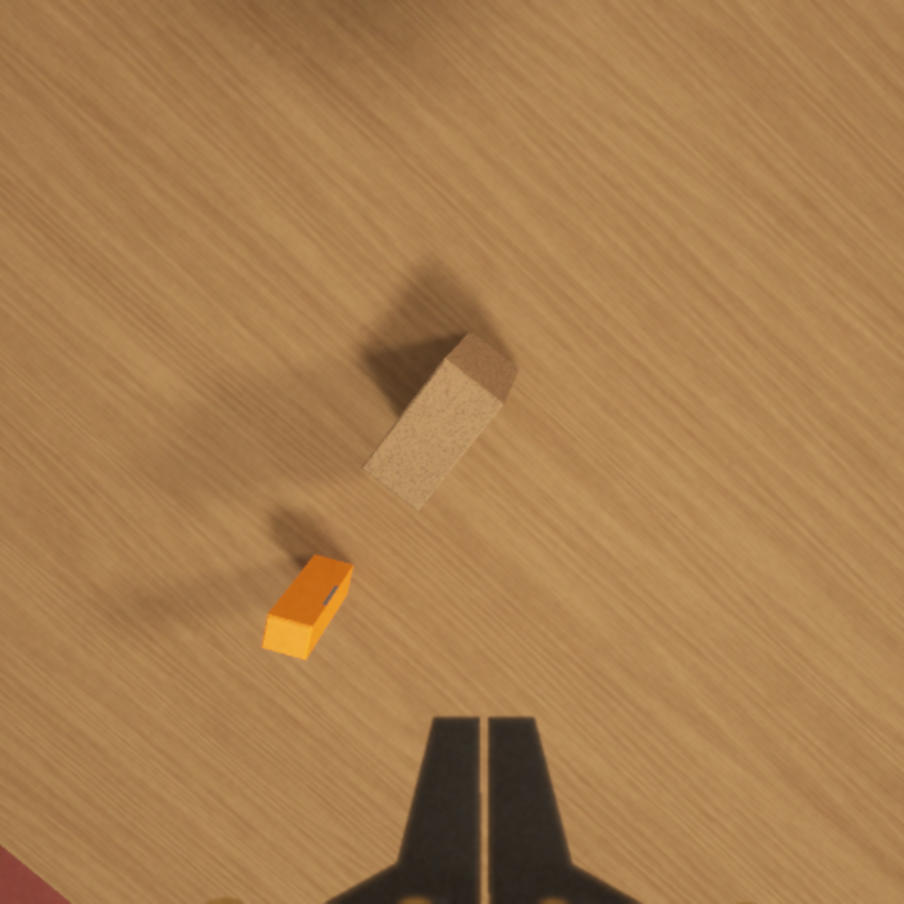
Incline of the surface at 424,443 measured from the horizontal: 0 degrees
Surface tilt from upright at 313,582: 0 degrees
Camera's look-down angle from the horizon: 73 degrees
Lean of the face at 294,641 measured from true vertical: 90 degrees
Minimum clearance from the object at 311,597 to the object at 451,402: 2.5 inches
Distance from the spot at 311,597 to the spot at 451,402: 4.3 inches
